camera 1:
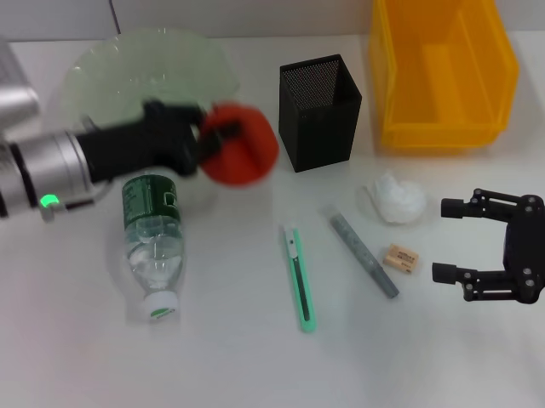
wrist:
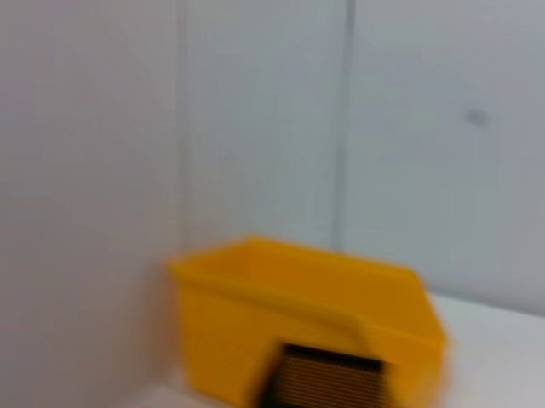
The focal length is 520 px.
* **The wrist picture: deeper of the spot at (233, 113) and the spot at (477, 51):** spot at (477, 51)
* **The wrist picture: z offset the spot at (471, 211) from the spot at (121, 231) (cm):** 31.2
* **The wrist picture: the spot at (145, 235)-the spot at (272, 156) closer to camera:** spot at (145, 235)
